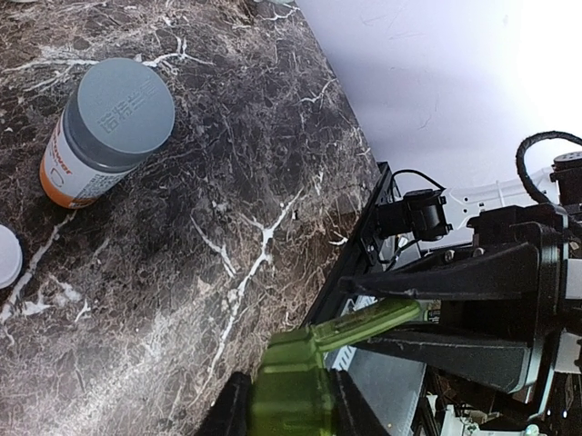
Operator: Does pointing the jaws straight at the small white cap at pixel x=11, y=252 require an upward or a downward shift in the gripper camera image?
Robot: Up
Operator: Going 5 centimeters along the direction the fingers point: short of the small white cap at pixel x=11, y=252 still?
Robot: No
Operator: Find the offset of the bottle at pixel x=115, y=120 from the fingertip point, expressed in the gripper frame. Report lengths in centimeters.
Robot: Left: 7.5 centimeters, up: 7.8 centimeters, forward: 6.1 centimeters
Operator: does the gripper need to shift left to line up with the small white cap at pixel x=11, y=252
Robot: Yes
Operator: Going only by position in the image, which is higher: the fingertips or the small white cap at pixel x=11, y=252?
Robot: The small white cap at pixel x=11, y=252
